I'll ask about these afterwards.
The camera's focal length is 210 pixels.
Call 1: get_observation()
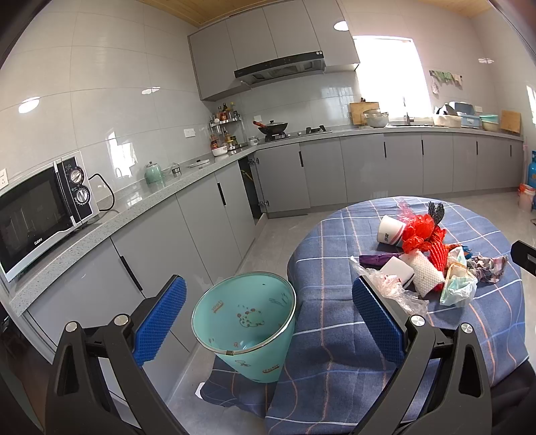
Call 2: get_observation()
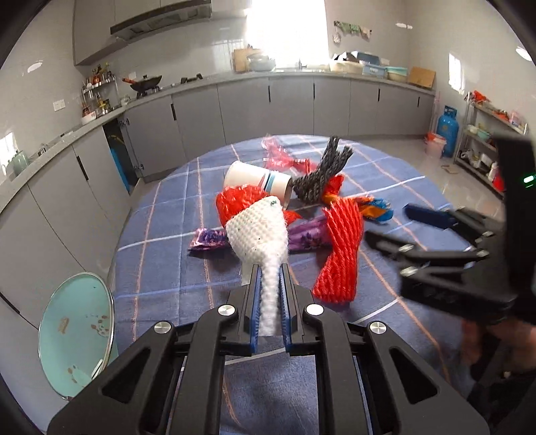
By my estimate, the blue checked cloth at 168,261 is 0.8 ft from the camera.
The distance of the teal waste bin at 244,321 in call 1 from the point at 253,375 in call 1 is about 0.6 ft.
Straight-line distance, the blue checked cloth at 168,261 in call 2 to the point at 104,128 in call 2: 6.0 ft.
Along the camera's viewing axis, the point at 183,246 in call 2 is 0.9 ft out.
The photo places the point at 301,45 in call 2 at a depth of 5.6 ft.
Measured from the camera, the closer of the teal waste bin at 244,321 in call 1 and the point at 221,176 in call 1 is the teal waste bin at 244,321 in call 1.
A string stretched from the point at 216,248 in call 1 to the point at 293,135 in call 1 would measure 4.9 ft.
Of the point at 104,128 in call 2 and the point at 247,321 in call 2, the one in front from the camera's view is the point at 247,321 in call 2.
